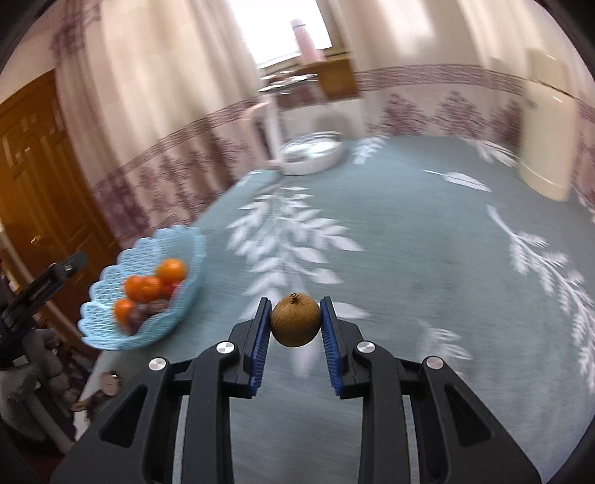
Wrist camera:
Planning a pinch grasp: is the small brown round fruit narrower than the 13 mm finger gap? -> no
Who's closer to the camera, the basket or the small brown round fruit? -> the small brown round fruit
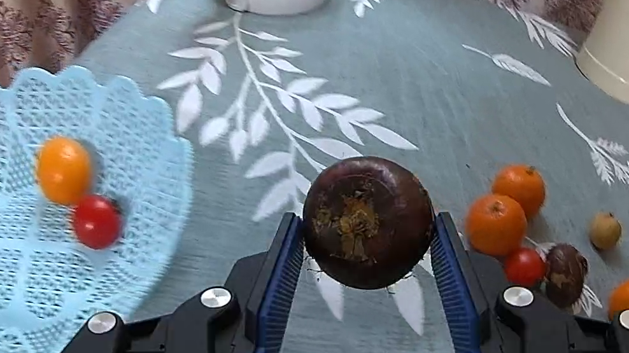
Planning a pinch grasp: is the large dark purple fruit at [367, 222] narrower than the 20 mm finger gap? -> no
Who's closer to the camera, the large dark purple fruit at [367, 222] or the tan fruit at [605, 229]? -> the large dark purple fruit
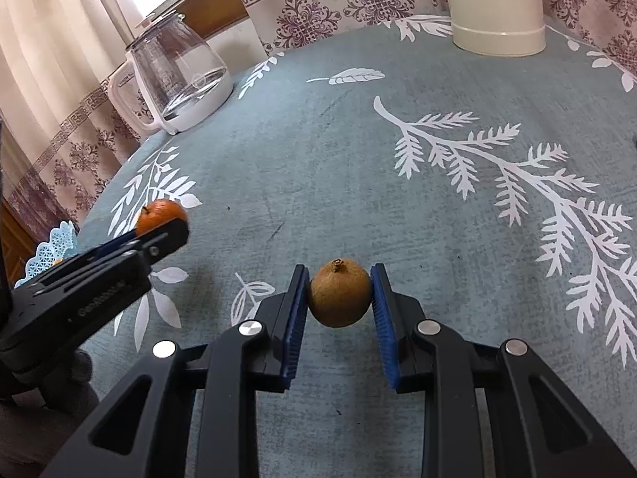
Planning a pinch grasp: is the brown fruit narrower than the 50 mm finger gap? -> yes
